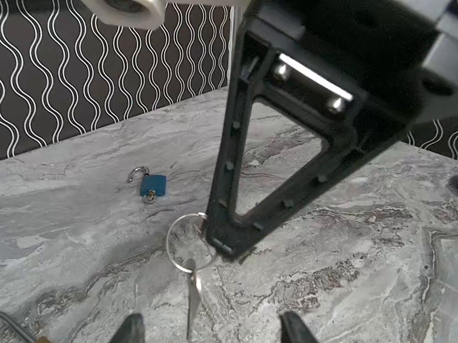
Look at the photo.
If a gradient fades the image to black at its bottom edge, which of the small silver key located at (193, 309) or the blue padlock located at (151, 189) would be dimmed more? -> The small silver key.
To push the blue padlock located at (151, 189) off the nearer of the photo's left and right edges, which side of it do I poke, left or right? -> Right.
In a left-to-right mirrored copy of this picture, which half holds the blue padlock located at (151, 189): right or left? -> Right.
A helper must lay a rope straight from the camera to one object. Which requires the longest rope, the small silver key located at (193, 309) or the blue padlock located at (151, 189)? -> The blue padlock.
